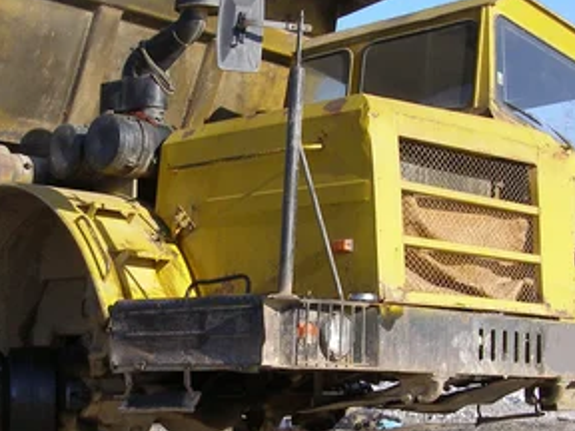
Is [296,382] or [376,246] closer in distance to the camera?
[376,246]

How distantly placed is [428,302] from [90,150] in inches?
77.6

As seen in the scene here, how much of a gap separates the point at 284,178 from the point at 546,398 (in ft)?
5.55

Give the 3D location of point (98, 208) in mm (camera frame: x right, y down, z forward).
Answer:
(-867, -32, 5742)

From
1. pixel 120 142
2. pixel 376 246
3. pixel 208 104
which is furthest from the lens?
pixel 208 104

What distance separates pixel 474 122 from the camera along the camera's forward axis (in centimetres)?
558

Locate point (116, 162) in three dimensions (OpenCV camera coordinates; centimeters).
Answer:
(-83, -26, 611)

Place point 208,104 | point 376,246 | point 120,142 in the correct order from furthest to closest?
point 208,104
point 120,142
point 376,246

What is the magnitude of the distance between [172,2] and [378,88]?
1.50 meters

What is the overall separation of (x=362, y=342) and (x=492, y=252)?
0.85m

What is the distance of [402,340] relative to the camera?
16.5ft

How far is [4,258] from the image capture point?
267 inches

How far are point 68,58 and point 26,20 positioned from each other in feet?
1.17

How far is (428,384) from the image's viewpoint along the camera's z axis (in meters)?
5.30

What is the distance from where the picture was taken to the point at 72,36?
6.94 metres

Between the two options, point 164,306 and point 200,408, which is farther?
point 200,408

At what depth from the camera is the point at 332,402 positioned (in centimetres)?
627

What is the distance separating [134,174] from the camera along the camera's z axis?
6.20 m

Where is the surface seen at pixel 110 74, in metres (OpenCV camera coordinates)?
(-1.01, -0.80, 7.19)

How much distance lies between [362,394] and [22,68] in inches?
101

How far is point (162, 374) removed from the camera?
5642mm

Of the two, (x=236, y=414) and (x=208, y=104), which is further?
(x=208, y=104)

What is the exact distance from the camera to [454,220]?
17.8 ft
